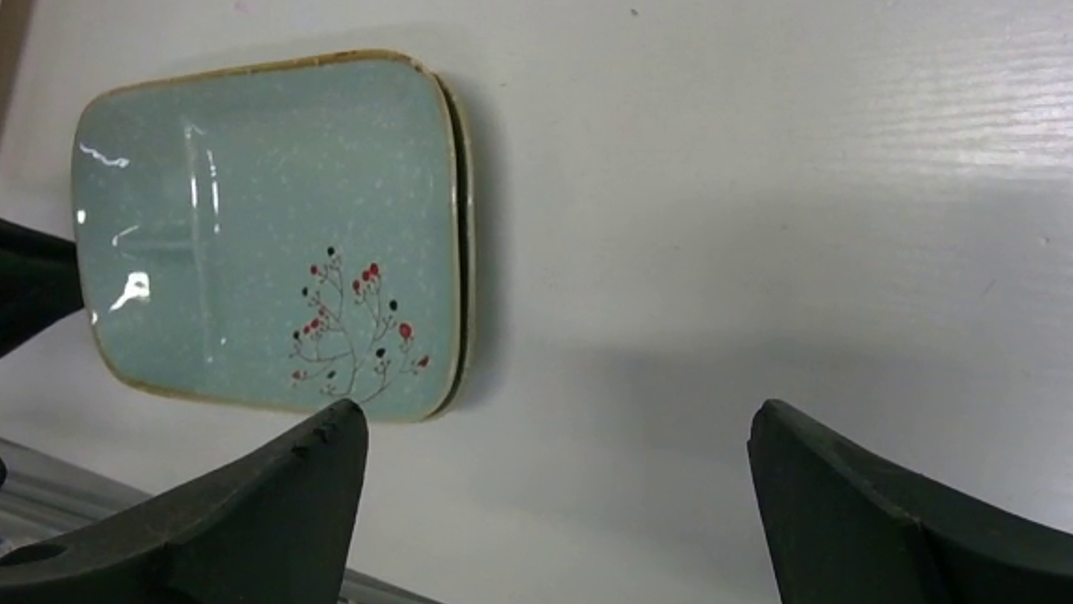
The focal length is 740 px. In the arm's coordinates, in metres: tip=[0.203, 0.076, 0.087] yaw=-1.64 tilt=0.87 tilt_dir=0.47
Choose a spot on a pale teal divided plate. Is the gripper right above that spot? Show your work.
Pale teal divided plate: pixel (272, 213)
Going straight down, the gripper lands at: (723, 340)
Error right in the image ~ -0.182 m
Error up in the image ~ 0.041 m
Image right, in the arm's axes = (cos(yaw), sin(yaw)) = (cos(-1.64), sin(-1.64)) = (-0.069, -0.998)
Image up, in the arm's axes = (-sin(yaw), cos(yaw)) = (0.998, -0.069)
Move = error right * image right + error up * image up = -0.182 * (-0.069, -0.998) + 0.041 * (0.998, -0.069) = (0.053, 0.179) m
Goal = tip + move = (0.203, 0.076) + (0.053, 0.179) = (0.256, 0.255) m
Distance to move = sqrt(0.053**2 + 0.179**2) = 0.187 m
Lined up (within 0.02 m)? 0.187 >= 0.02, so no
